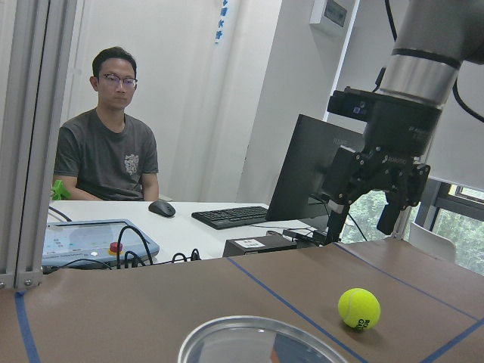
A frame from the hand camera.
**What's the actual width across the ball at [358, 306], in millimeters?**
67 mm

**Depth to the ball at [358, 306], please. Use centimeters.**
58.2 cm

